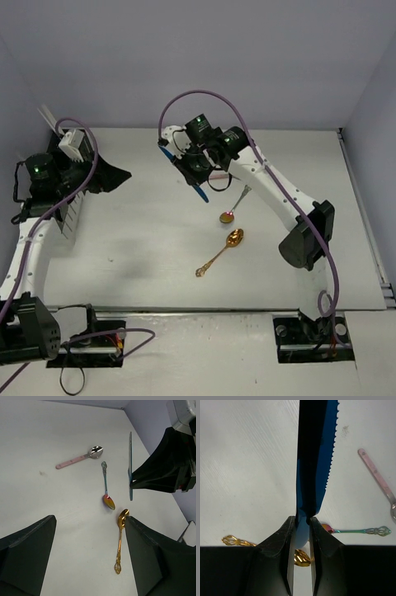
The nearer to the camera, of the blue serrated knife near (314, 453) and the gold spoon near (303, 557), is the blue serrated knife.
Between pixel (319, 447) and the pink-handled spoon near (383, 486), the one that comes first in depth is pixel (319, 447).
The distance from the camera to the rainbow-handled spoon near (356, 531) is 15 inches.
